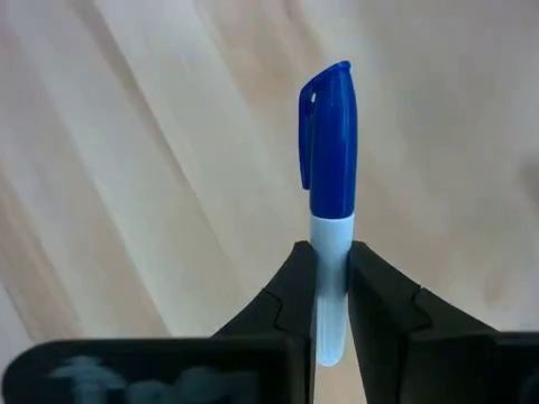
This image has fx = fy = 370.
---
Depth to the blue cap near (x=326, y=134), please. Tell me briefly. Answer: That's 89 millimetres.
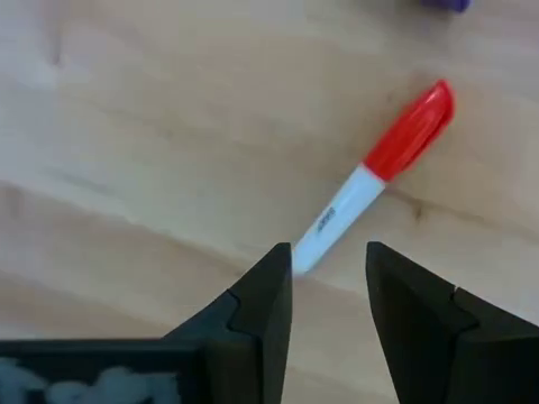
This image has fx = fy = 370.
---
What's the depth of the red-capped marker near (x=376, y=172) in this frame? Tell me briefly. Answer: It's 124 millimetres away.
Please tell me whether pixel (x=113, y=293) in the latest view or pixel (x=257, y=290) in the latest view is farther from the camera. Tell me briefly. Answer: Pixel (x=113, y=293) in the latest view is the more distant one.
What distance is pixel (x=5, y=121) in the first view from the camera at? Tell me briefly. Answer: It's roughly 210 millimetres from the lens.
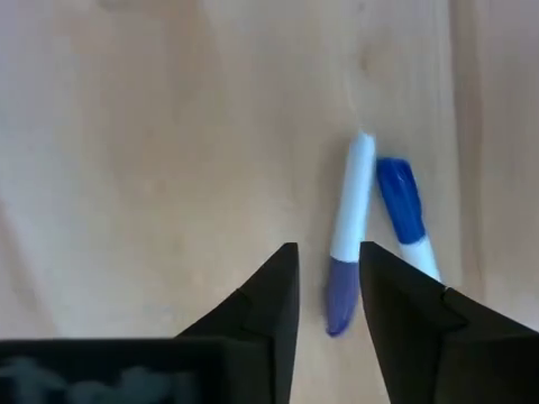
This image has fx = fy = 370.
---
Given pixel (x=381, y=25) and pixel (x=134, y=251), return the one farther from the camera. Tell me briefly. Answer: I'd go with pixel (x=134, y=251).
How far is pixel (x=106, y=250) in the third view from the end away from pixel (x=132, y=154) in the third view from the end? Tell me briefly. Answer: Close to 52 millimetres.
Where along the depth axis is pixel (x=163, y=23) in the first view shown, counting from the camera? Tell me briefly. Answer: Looks like 183 millimetres.
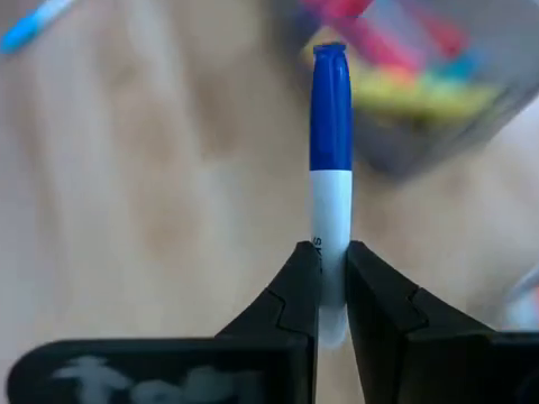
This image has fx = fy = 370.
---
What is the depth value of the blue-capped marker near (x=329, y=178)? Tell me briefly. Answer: 97 millimetres or so.
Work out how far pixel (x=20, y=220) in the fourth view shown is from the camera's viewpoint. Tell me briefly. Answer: I'd say 247 millimetres.
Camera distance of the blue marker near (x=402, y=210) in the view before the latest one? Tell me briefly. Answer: Maybe 141 millimetres.
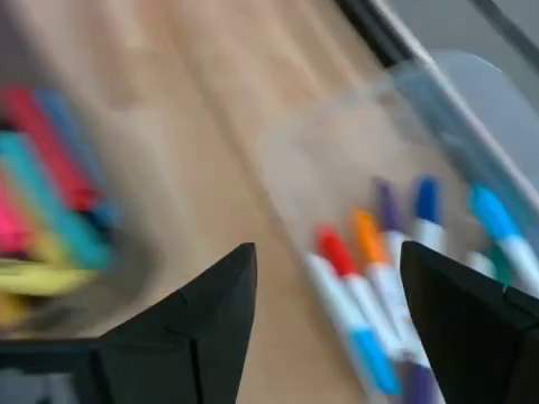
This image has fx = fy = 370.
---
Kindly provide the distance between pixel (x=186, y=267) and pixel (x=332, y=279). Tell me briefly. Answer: Close to 95 millimetres.
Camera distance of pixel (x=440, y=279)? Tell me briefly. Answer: Somewhere near 86 millimetres.
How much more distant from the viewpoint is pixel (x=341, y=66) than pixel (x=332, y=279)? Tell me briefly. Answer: 67 millimetres more distance.
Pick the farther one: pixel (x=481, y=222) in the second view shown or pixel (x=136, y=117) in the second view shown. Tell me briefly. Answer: Looks like pixel (x=136, y=117) in the second view shown.
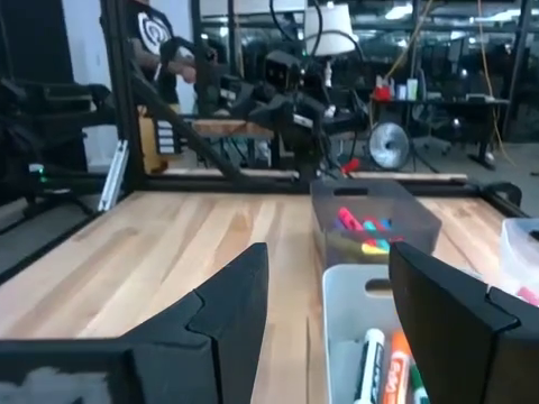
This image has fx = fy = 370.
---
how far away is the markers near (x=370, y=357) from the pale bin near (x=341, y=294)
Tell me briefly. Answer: Straight line: 57 millimetres.
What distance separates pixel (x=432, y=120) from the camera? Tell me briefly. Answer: Somewhere near 4239 millimetres.
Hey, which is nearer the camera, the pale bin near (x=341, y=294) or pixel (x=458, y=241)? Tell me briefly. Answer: the pale bin near (x=341, y=294)
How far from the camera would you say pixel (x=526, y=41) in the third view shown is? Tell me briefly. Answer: Depth: 131 millimetres.
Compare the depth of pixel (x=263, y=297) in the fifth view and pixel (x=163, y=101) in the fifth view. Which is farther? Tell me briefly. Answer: Pixel (x=163, y=101) in the fifth view is the farther one.
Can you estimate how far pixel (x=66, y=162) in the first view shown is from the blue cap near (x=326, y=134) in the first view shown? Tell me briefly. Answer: Around 163 millimetres.
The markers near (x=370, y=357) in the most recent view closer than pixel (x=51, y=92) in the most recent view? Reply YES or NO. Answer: YES
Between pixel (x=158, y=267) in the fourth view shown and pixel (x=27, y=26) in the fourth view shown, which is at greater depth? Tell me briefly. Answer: Pixel (x=27, y=26) in the fourth view shown, by depth.
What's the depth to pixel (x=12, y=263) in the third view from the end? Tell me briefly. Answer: That's 235 millimetres.
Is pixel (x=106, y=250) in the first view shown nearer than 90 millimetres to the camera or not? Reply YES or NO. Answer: NO
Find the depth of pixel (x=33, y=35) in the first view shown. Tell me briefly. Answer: Approximately 203 millimetres.
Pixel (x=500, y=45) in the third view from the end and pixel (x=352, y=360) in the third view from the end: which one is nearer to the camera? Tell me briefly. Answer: Should be pixel (x=352, y=360) in the third view from the end.
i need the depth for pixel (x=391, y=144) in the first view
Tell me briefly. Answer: Roughly 155 millimetres.
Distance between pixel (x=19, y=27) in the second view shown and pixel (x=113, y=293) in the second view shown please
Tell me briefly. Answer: About 117 millimetres.
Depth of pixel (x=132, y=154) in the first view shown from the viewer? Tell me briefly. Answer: 190 millimetres.
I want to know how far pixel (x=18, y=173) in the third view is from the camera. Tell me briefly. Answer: About 137 millimetres.
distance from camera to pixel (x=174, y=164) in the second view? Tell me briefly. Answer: Close to 151 millimetres.
